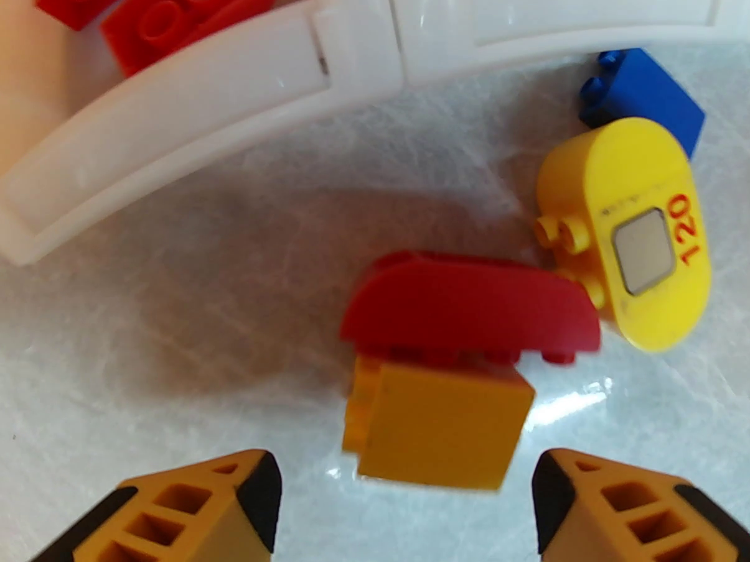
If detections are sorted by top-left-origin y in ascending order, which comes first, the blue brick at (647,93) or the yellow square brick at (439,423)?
the blue brick
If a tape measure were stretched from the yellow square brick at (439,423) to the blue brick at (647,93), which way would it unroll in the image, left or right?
right
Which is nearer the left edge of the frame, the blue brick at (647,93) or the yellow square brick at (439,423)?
the yellow square brick
